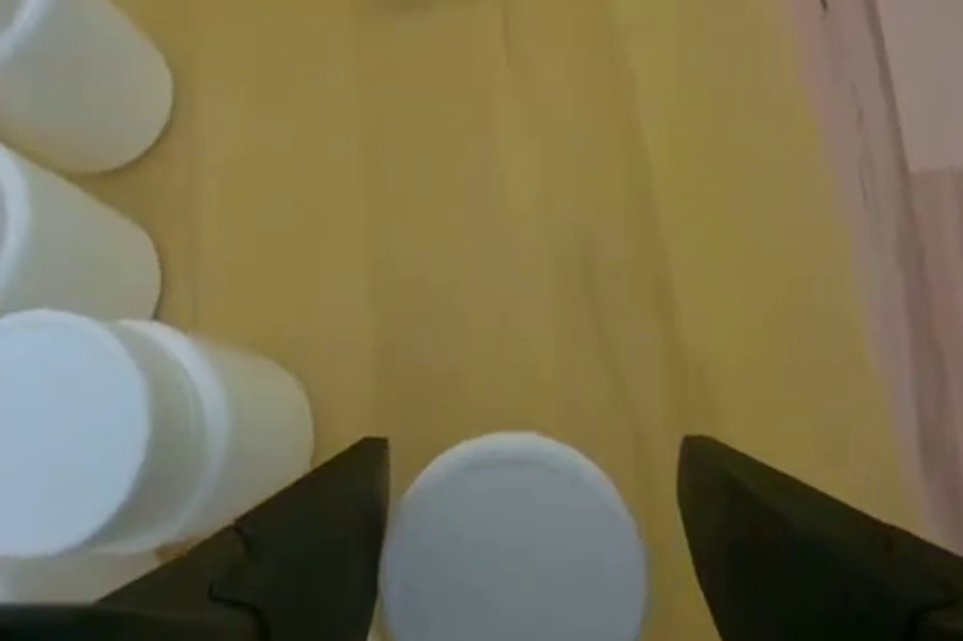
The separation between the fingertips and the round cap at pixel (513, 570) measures 0.020 m.
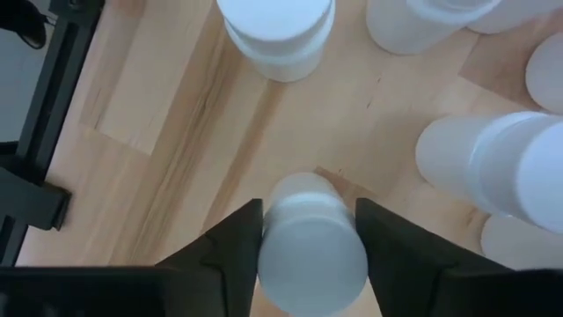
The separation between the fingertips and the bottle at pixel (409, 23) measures 0.081 m.
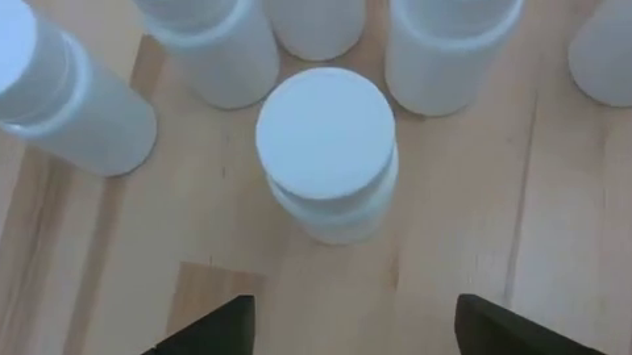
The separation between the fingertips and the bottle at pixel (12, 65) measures 0.121 m.
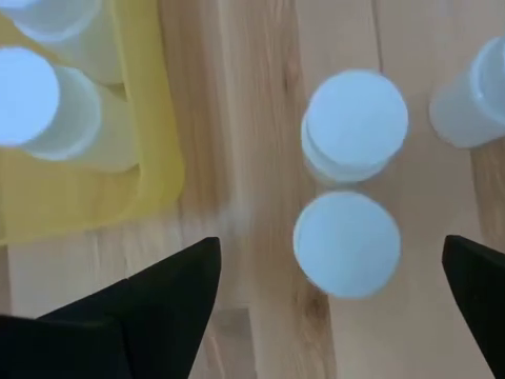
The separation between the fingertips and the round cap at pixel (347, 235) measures 0.010 m.
